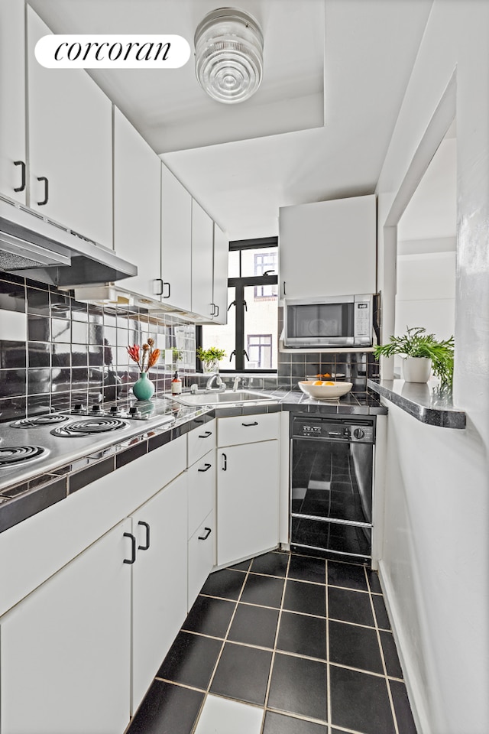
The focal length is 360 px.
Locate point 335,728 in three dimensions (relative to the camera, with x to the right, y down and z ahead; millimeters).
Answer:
(297, 1185, 1166)

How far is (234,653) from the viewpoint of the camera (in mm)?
1445

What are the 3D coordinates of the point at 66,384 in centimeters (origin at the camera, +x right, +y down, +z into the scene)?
(-83, 8, 167)

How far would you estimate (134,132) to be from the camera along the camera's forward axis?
5.57ft

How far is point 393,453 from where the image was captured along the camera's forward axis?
1808mm

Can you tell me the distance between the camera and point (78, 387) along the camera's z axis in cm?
174

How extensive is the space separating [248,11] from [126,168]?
76 cm

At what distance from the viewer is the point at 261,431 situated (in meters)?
2.13

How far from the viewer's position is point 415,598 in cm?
124

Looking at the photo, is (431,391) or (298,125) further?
(298,125)

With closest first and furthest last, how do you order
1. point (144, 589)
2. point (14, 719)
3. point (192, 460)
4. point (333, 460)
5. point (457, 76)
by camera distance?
1. point (14, 719)
2. point (457, 76)
3. point (144, 589)
4. point (192, 460)
5. point (333, 460)

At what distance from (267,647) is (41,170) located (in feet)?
6.52

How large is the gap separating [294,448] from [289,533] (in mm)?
532

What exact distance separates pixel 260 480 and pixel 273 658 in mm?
859

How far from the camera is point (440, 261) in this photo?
2.15 metres

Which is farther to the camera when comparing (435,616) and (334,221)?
(334,221)

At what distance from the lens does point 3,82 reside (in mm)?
1021

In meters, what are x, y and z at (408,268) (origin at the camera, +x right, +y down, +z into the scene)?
(1.01, -0.61, 2.20)

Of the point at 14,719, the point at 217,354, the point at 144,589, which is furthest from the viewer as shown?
the point at 217,354

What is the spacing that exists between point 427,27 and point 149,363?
186 cm

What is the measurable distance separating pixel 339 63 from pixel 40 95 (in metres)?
1.12

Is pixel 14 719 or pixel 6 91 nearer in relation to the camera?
pixel 14 719

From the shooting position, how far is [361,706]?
48.6 inches
